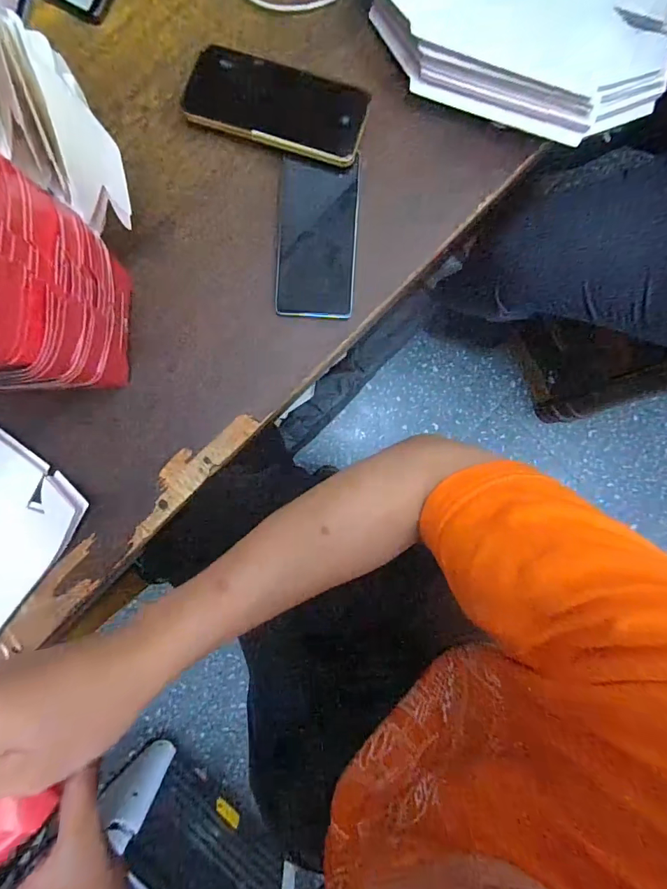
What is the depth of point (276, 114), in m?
0.406
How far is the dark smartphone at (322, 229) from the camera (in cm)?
42.1
